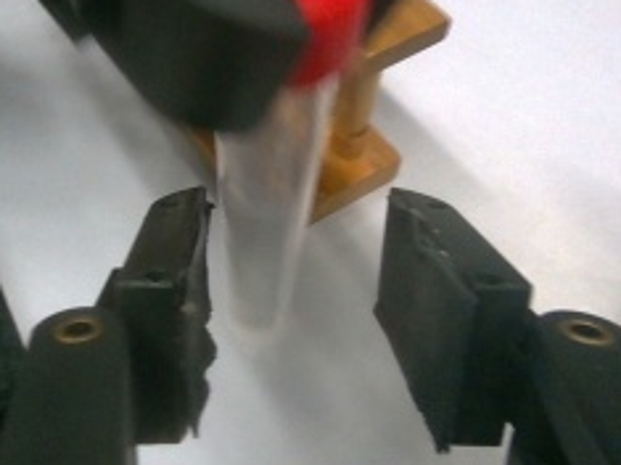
the point at [543, 93] or the point at [265, 379] farther away = The point at [543, 93]
3D dist the point at [265, 379] to the point at [619, 27] = 27.5 centimetres
the point at [619, 27] depth value = 32.9 centimetres
the point at [458, 188] camera distance = 26.0 centimetres
